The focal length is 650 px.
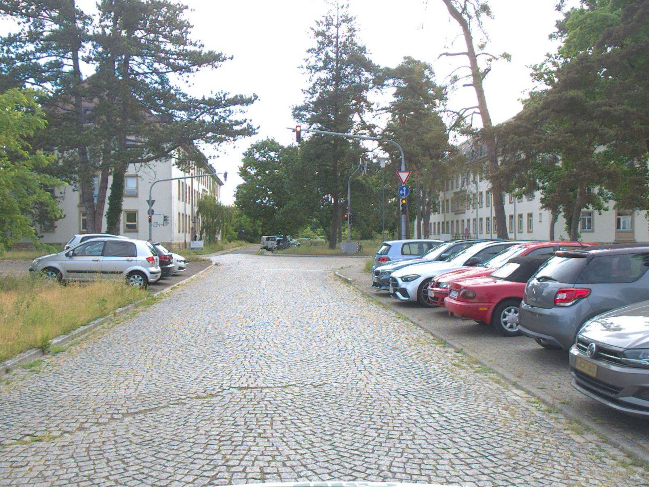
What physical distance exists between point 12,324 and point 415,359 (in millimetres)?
6317

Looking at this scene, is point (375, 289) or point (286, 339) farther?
point (375, 289)

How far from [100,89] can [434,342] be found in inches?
1217

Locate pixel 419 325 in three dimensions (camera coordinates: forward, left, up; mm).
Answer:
(12186, -1754, -1443)

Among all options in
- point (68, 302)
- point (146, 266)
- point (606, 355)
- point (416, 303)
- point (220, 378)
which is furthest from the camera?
point (146, 266)

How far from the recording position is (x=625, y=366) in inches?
217

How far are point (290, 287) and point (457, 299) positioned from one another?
30.1ft

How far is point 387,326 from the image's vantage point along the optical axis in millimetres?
11774

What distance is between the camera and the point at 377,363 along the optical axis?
828 centimetres

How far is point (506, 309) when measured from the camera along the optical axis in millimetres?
10665

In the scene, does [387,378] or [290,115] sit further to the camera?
[290,115]

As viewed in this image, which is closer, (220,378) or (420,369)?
(220,378)

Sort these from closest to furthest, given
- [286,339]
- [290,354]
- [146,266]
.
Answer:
[290,354] → [286,339] → [146,266]

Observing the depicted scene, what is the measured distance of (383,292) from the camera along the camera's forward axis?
753 inches

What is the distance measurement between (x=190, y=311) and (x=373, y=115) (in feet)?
158

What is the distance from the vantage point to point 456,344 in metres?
10.0

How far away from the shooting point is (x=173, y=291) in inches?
784

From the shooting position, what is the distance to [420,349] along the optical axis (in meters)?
9.38

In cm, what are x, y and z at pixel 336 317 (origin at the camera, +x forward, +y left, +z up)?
(1274, -23, -136)

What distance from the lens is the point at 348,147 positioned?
60.5 metres

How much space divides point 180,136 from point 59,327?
27.7m

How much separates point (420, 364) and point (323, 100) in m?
56.1

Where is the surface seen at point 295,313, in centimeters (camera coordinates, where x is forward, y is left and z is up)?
(1314, 59, -134)
